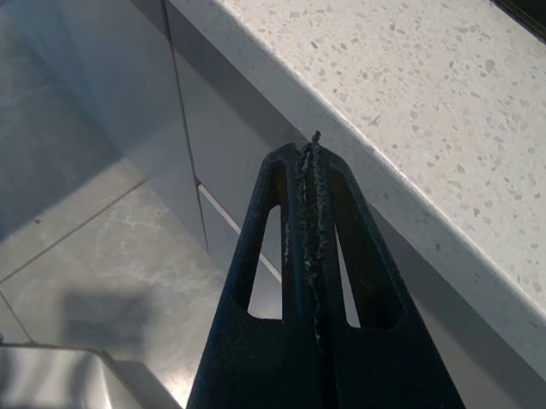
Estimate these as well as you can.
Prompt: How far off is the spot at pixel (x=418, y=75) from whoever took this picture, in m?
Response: Depth: 0.243 meters.

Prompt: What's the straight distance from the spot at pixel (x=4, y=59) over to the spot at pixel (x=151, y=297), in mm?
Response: That's roughly 637 millimeters.

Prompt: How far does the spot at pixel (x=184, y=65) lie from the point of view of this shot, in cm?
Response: About 43.8 centimeters.

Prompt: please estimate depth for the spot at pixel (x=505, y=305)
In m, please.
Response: Somewhere near 0.219 meters.

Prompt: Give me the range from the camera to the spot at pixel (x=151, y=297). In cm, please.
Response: About 101.2 centimeters from the camera.

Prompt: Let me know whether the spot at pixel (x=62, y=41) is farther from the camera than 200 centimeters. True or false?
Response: False.

